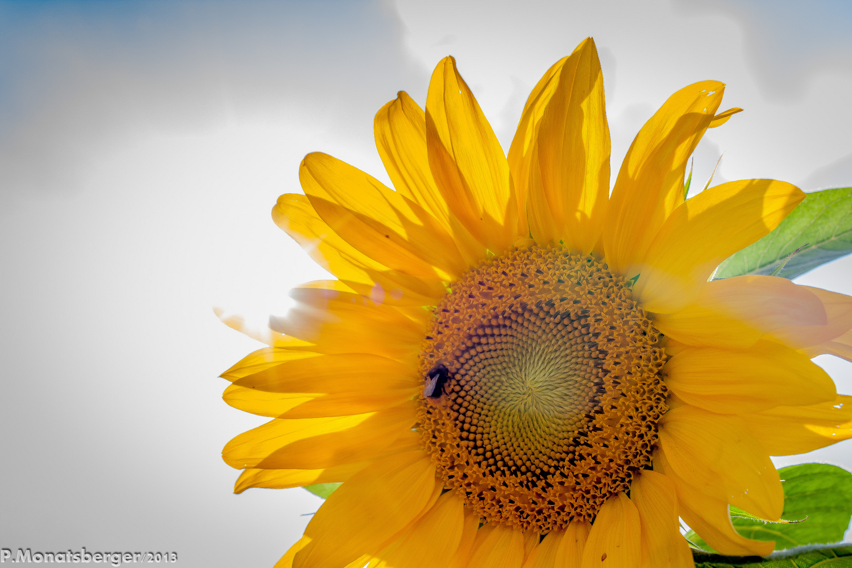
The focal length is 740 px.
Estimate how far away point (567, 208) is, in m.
0.28
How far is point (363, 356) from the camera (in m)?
0.32
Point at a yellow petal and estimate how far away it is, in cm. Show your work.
Pixel: (571, 158)
Endpoints: (563, 242), (584, 41)
Size in the image = √((584 − 563)² + (242 − 41)²) = 202 px
Real size ≈ 7.4 cm
Depth = focal length × real size ÷ size in the image = 740 × 7.4 ÷ 202 = 27.1 cm
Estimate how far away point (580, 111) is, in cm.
26.3
